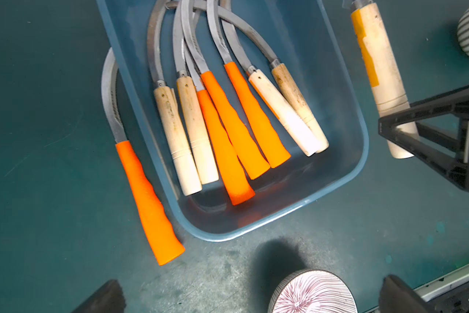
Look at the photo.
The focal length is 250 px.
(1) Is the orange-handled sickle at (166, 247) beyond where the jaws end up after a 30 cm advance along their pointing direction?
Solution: No.
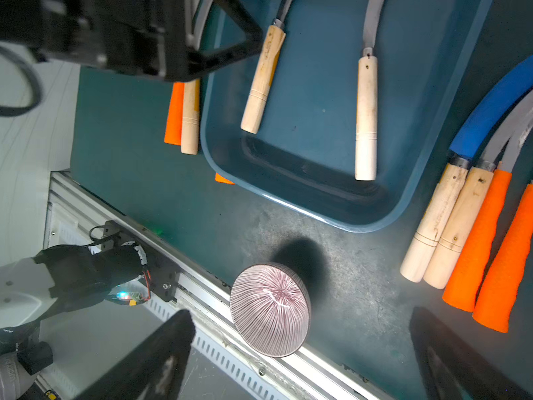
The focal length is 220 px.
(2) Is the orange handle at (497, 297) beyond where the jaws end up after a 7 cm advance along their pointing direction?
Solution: Yes.
